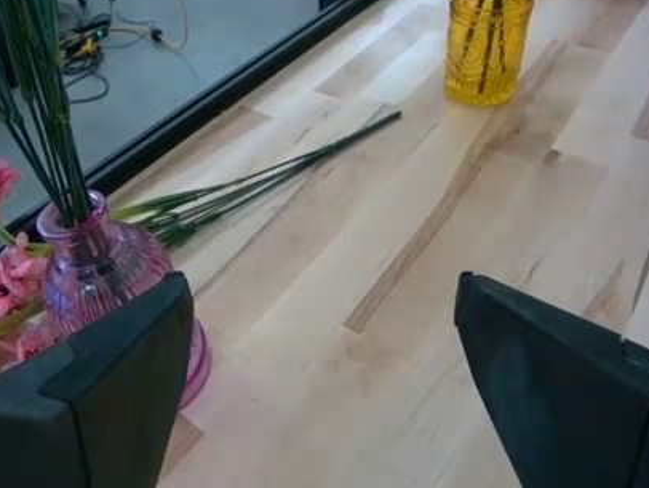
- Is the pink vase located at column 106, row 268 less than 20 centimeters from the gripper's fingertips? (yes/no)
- Yes
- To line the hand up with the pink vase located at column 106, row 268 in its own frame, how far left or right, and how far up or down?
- Left: 8.7 centimeters and down: 4.8 centimeters
